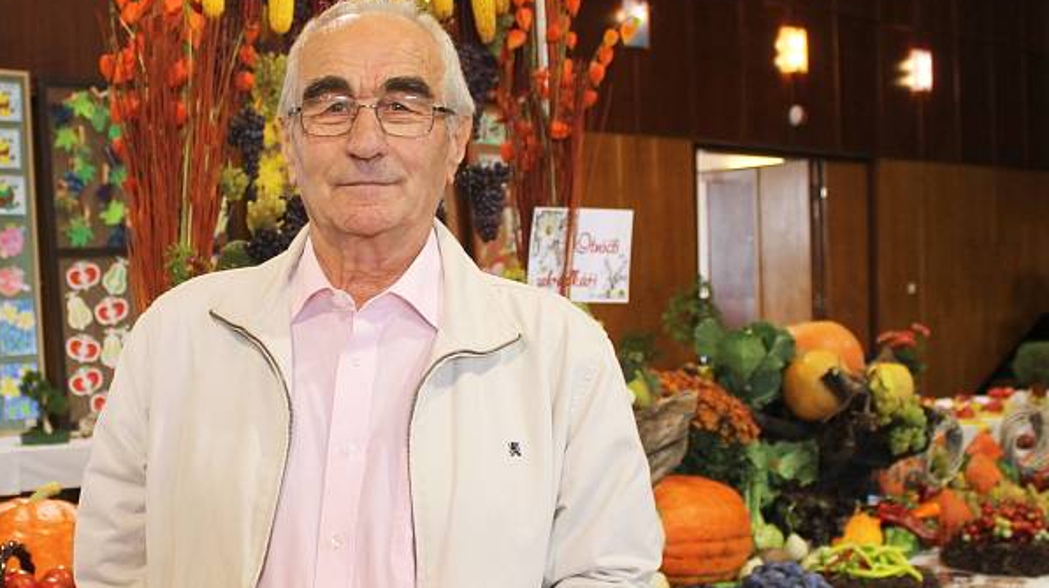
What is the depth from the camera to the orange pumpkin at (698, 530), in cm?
308.6
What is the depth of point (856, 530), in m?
3.499
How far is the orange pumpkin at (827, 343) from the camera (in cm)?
368.6
